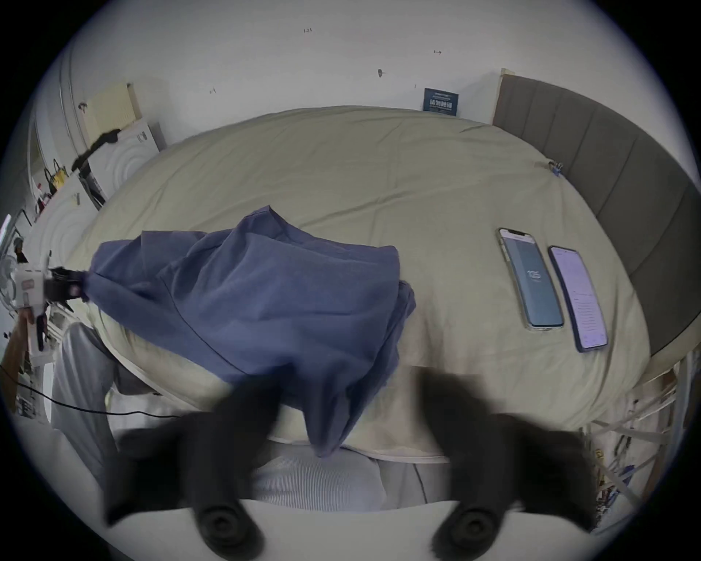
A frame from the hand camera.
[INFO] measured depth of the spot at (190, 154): 55 centimeters
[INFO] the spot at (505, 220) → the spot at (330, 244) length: 26 centimeters
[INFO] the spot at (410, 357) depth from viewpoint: 16 centimeters
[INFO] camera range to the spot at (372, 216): 25 centimeters
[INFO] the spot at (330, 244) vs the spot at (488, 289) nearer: The spot at (488, 289)
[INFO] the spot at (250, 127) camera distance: 63 centimeters
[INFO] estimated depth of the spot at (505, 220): 25 centimeters
